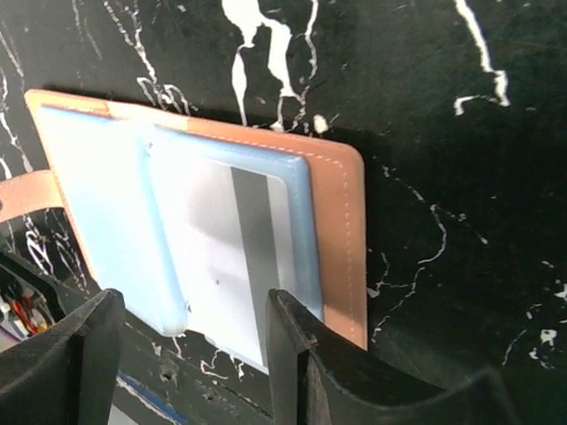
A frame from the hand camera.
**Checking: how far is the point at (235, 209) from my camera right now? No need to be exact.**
15 cm.

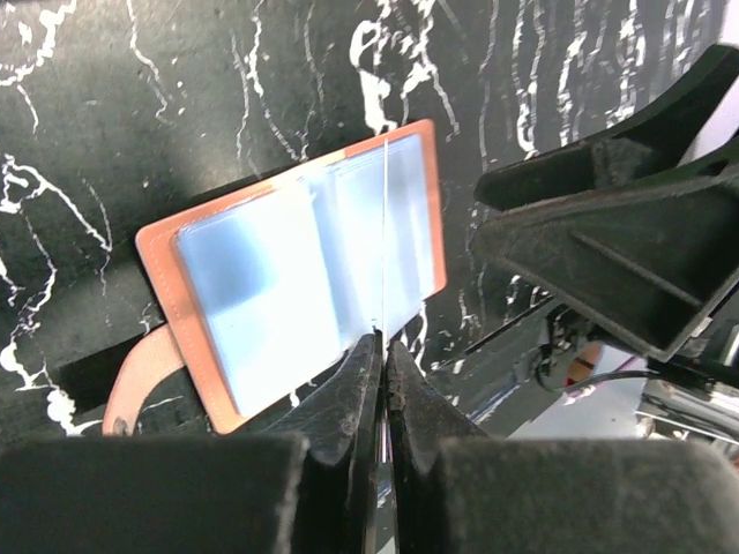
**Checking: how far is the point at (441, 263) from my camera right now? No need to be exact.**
30 cm.

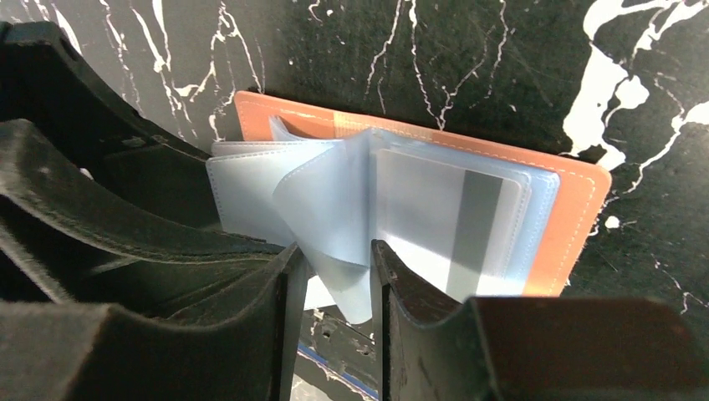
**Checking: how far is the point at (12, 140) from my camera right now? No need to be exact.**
7 cm.

